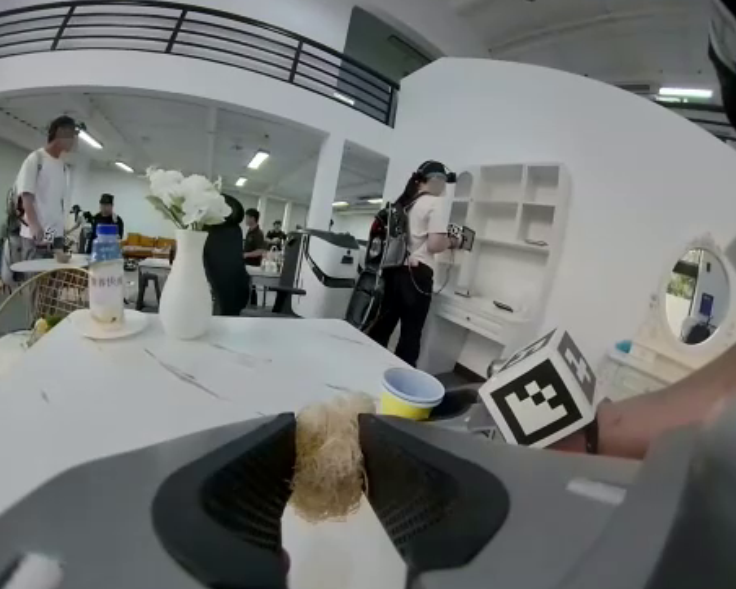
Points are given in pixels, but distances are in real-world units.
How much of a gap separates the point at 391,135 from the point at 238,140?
8.027ft

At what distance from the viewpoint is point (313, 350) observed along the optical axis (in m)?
0.482

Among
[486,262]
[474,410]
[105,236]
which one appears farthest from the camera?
[486,262]

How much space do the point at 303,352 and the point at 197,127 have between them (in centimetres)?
417.5

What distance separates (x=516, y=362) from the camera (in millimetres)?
193

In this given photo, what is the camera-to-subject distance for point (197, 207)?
0.304 metres

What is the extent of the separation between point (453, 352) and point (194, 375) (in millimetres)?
2274

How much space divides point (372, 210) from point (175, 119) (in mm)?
4298

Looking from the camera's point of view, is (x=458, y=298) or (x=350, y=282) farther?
(x=350, y=282)

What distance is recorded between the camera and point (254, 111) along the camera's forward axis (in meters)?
2.164

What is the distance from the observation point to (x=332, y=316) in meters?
2.276

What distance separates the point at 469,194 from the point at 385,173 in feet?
7.863

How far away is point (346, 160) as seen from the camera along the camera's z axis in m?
3.656

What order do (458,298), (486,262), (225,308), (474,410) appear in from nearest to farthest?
1. (474,410)
2. (225,308)
3. (458,298)
4. (486,262)

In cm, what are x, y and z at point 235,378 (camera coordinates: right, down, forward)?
(-19.2, 12.6, 31.6)

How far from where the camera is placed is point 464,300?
189.6 centimetres

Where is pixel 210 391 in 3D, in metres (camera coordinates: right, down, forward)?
(-0.205, 0.132, 0.271)

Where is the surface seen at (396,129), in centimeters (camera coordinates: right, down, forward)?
(47.1, -231.5, 312.7)

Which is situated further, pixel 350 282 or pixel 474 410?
pixel 350 282

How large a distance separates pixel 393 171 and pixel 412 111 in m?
0.878

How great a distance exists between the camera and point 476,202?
6.749 ft

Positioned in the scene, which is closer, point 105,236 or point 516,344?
point 105,236

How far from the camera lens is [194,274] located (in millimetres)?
370
